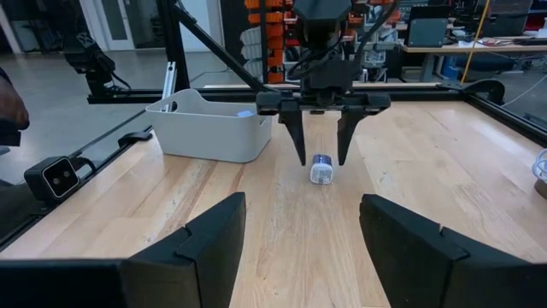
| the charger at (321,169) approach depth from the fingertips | 26.0 centimetres |
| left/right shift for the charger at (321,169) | 5.3 centimetres right |
